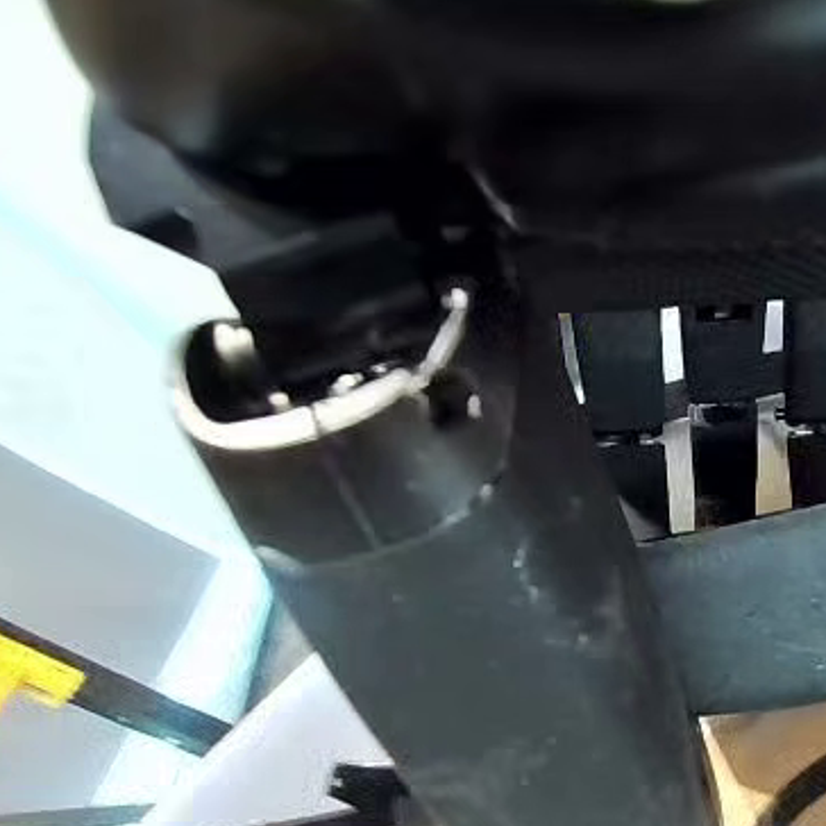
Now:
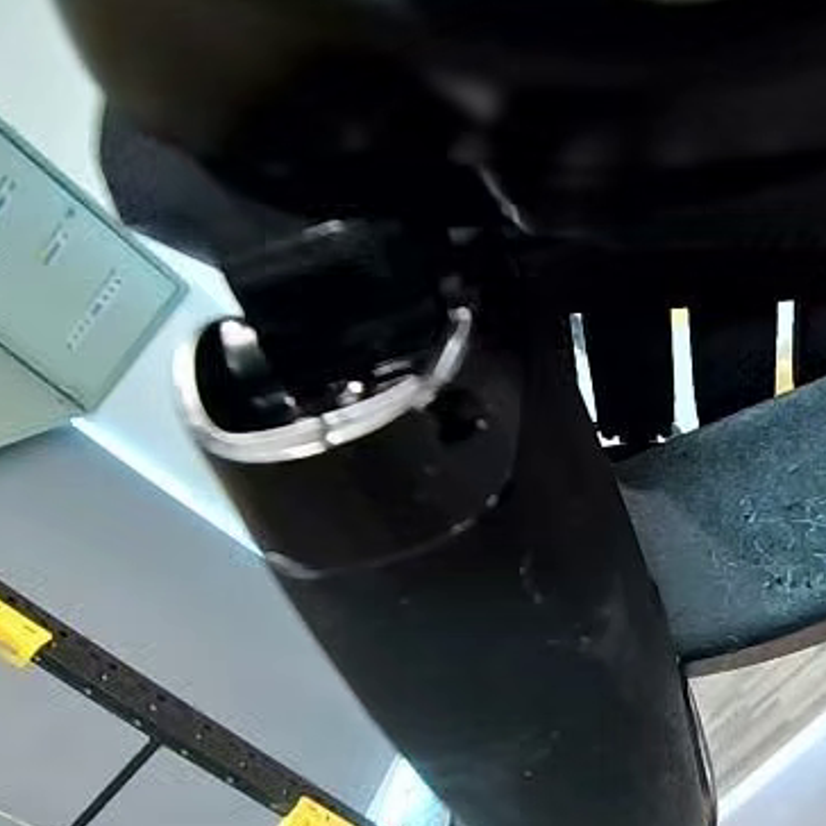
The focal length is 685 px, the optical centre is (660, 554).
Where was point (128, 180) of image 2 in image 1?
on the gripper
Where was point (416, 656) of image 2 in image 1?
on the gripper
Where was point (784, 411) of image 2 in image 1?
moved
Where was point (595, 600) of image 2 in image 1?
on the gripper
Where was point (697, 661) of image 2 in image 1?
on the gripper
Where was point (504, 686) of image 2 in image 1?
on the gripper
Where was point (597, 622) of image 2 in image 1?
on the gripper
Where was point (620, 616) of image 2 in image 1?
on the gripper
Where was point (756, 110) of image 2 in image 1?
on the gripper
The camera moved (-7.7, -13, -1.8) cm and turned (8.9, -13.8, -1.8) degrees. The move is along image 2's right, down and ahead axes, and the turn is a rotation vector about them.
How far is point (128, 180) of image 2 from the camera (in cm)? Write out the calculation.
In image 1: it moves with the camera, so can't triangulate
Depth ≈ 5.0 cm
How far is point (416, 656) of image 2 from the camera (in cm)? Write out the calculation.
In image 1: it moves with the camera, so can't triangulate
Depth ≈ 6.0 cm
